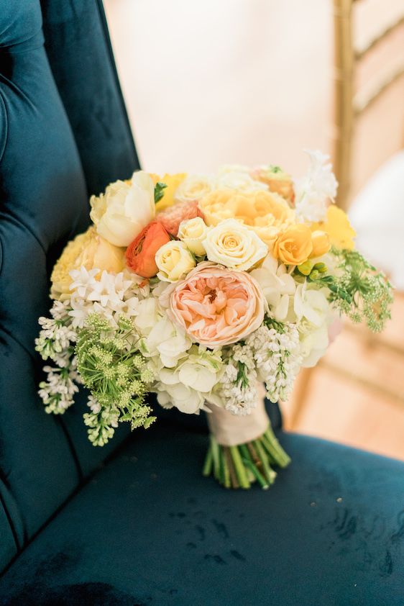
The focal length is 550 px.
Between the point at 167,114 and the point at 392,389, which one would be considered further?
the point at 167,114

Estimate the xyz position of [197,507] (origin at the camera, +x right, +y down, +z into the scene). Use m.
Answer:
(-0.01, 0.30, 0.81)

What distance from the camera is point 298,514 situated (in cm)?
79

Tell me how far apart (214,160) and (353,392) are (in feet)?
4.40

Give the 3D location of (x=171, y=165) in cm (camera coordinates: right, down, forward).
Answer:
(-14, -62, 249)

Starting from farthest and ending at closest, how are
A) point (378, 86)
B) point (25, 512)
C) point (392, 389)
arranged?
1. point (392, 389)
2. point (378, 86)
3. point (25, 512)

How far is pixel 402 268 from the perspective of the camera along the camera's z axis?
3.83 ft

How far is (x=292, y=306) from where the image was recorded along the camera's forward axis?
0.64 m

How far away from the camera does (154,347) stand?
625 mm

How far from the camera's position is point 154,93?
2781 mm

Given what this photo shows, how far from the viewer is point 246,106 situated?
2.77 metres

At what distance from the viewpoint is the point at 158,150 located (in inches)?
101

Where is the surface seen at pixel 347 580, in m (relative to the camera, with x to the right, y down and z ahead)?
(0.18, 0.35, 0.70)

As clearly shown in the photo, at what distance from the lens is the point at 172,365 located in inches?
24.3

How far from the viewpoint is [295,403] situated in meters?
1.52

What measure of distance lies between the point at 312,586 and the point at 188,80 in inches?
103

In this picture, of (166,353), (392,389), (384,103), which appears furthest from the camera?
(384,103)

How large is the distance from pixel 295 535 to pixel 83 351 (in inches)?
15.7

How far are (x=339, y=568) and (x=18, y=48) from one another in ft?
2.57

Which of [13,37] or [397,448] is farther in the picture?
[397,448]

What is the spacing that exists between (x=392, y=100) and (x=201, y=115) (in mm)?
901

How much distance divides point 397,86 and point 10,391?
7.06 ft

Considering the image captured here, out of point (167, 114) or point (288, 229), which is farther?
point (167, 114)
